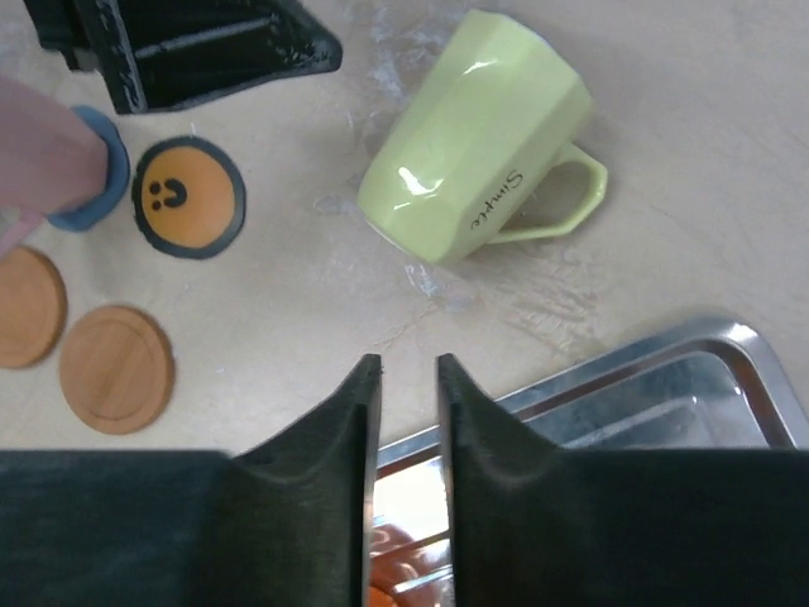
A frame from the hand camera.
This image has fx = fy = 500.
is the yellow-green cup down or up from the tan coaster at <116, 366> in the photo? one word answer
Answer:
up
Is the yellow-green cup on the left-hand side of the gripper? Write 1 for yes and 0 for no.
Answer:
0
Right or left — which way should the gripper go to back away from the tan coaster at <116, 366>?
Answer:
right
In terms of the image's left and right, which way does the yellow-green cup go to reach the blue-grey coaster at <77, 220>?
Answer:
left
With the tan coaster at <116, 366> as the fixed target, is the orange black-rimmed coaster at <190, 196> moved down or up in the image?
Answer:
down
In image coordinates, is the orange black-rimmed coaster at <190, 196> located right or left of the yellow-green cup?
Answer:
left
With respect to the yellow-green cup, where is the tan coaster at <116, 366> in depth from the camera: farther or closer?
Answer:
farther
